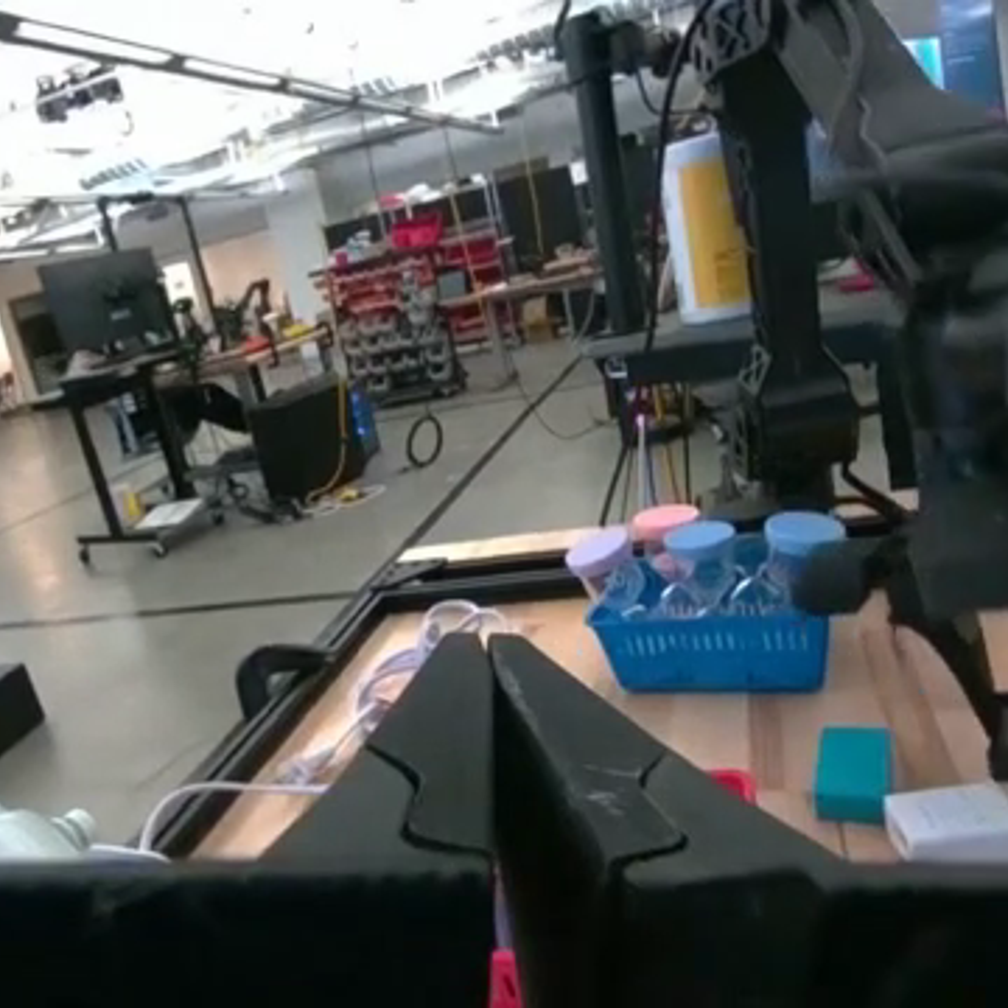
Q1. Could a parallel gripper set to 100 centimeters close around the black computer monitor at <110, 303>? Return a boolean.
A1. true

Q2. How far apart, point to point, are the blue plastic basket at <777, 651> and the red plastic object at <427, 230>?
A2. approximately 495.0 centimeters

